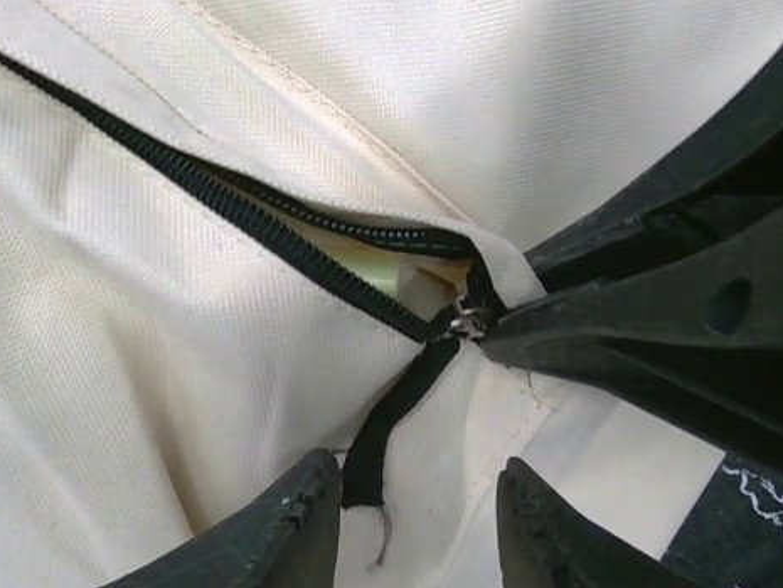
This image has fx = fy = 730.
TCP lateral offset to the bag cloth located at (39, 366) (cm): left by 7.5
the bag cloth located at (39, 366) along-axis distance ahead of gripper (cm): 1.3
